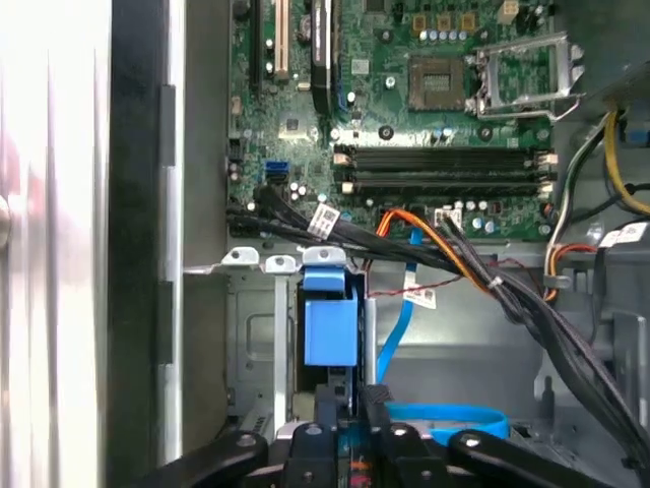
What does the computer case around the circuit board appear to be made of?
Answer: The case appears to be made of metal.
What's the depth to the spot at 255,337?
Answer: approx. 12.5 inches
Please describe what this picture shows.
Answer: The picture shows the inside of an open computer case with a green circuit board, bundled cables and a blue component, with a dark gripper at the bottom edge.
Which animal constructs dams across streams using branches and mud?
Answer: The beaver.
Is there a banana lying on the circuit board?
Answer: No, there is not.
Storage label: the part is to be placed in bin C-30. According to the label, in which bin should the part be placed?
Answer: The part should be placed in bin C-30.
